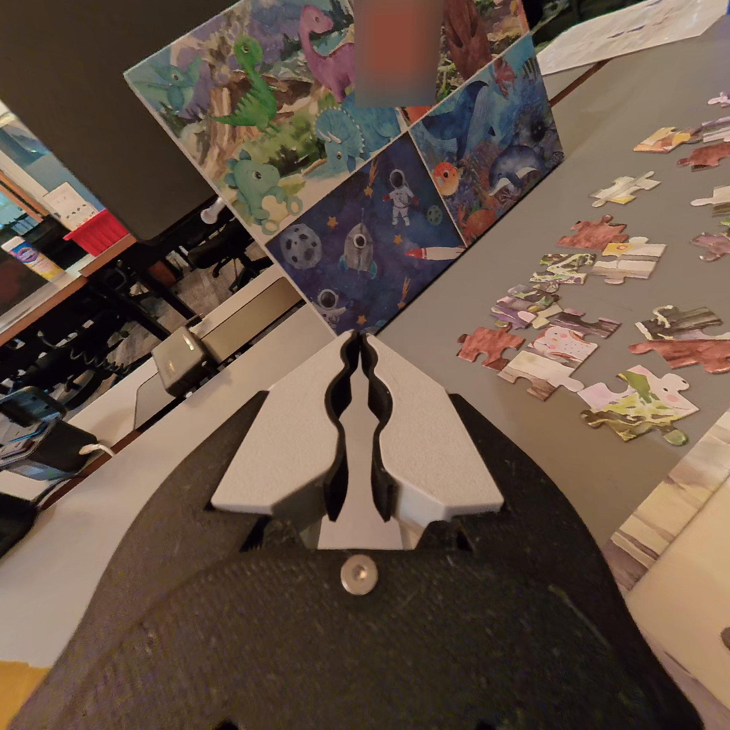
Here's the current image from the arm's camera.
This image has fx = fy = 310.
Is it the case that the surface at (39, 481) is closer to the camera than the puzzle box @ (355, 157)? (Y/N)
N.

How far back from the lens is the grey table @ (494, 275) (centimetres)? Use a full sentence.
The grey table @ (494, 275) appears at a camera distance of 25.3 cm.

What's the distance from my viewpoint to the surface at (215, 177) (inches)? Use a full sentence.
Seen from the camera, the surface at (215, 177) lies at a depth of 7.9 in.

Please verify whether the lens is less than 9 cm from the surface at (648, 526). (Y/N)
N.

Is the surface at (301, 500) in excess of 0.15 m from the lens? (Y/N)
N.

